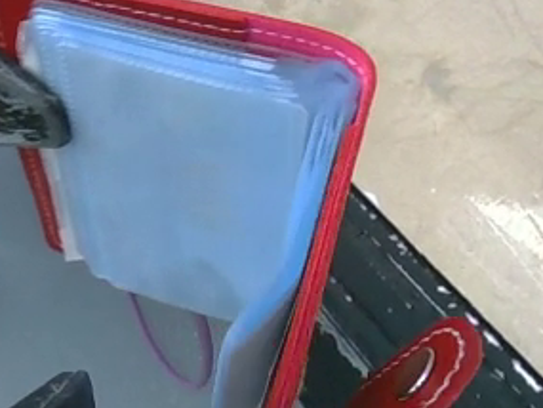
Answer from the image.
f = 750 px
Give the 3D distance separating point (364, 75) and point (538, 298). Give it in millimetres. It's about 223 mm.
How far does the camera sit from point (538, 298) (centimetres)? The depth is 33.5 cm.
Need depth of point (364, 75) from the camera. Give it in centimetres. I'd say 14.7 cm.
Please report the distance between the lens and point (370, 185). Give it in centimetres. Its depth is about 40.7 cm.
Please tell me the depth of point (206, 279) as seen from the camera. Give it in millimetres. It's roughly 206 mm from the lens.
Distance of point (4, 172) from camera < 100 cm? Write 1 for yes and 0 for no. 1
